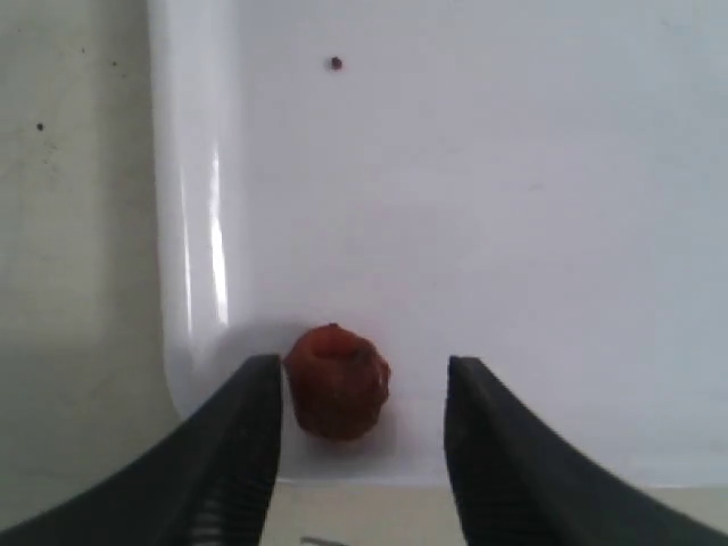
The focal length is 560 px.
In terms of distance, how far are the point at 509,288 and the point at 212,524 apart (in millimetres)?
90

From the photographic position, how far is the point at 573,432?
0.136 m

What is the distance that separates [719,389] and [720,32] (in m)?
0.085

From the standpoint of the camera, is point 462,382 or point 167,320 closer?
point 462,382

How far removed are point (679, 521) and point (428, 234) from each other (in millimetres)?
85

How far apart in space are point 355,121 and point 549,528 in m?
0.103

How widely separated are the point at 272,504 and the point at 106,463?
45mm

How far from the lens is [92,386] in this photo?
0.481 ft

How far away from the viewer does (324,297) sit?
0.141 m

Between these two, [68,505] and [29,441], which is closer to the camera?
[68,505]

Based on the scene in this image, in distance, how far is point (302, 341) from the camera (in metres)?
0.133

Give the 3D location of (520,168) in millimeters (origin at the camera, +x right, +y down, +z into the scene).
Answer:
(39, -19, 138)

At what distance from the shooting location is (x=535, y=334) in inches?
5.41

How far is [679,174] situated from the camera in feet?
0.443

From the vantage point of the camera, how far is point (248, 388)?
3.85 inches

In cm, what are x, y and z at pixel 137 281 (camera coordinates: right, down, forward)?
(-5.8, 0.9, 14.6)

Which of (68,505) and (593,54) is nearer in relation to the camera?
(68,505)

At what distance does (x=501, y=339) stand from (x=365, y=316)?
34 millimetres

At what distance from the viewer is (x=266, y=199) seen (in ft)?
0.463

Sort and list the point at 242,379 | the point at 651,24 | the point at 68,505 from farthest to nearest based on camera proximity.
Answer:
the point at 651,24 > the point at 242,379 > the point at 68,505

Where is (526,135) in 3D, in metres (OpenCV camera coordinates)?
(0.040, -0.027, 0.138)

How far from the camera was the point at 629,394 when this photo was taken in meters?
0.136

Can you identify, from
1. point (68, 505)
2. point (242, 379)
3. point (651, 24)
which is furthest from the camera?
point (651, 24)
